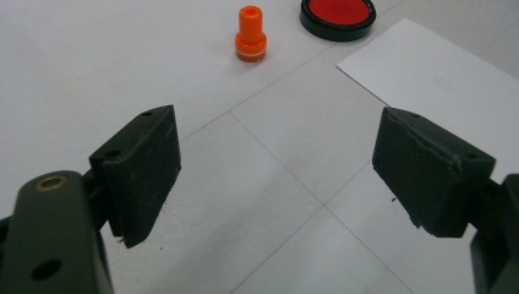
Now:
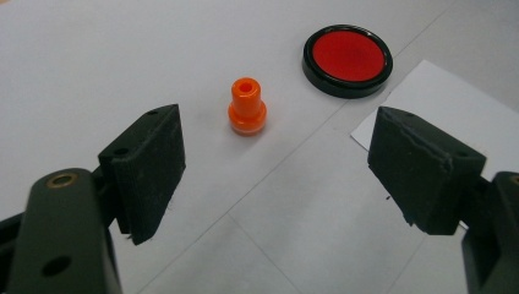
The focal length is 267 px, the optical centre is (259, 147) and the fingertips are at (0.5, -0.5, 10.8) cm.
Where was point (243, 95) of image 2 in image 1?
[248, 16]
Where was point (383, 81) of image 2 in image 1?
[367, 26]
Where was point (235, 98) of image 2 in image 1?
[241, 21]
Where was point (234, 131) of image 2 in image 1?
[239, 57]
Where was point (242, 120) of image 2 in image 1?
[247, 44]
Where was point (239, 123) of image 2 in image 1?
[243, 46]
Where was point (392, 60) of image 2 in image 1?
[375, 11]
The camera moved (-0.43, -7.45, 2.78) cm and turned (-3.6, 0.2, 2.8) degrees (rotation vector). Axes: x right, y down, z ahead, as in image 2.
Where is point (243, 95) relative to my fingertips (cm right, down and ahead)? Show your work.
In image 1: (248, 16)
Lens distortion: small
Without the rotation = (248, 16) rotated by (3.6, -0.2, -2.8) degrees = (240, -5)
Disparity in y = -5 - 95 = -100 px
Pixels from centre = -5 - 147 = -152 px
Depth = (focal length · move down - pixels from centre · move ahead) / disparity = (267 · (-7.45) - (-152) · 2.78) / (-100) = (-1989.15 - (-422.56)) / (-100) = -1566.59 / (-100) = 15.7 cm
Right of the camera = (x - centre x) · depth / focal length = (243 - 259) · 15.7 / 267 = -0.9 cm
Down from the camera = (y - centre y) · depth / focal length = (95 - 147) · 15.7 / 267 = -3.1 cm
From the fingertips = (right, down, depth) - fingertips = (-0.9, -3.1, 15.7) - (0.5, -0.5, 10.8) = (-1.4, -2.6, 4.9) cm
If I closed now, would that point be between the fingertips? no
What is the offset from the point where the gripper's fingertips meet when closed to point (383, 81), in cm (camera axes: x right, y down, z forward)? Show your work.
In image 1: (367, 26)
Lens distortion: small
Without the rotation = (367, 26) rotated by (3.6, -0.2, -2.8) degrees = (363, 0)
Disparity in y = 0 - 81 = -81 px
Pixels from centre = 0 - 147 = -147 px
Depth = (focal length · move down - pixels from centre · move ahead) / disparity = (267 · (-7.45) - (-147) · 2.78) / (-81) = (-1989.15 - (-408.66)) / (-81) = -1580.49 / (-81) = 19.5 cm
Right of the camera = (x - centre x) · depth / focal length = (383 - 259) · 19.5 / 267 = 9.1 cm
Down from the camera = (y - centre y) · depth / focal length = (81 - 147) · 19.5 / 267 = -4.8 cm
From the fingertips = (right, down, depth) - fingertips = (9.1, -4.8, 19.5) - (0.5, -0.5, 10.8) = (8.6, -4.3, 8.7) cm
If I closed now, would that point be between the fingertips? no
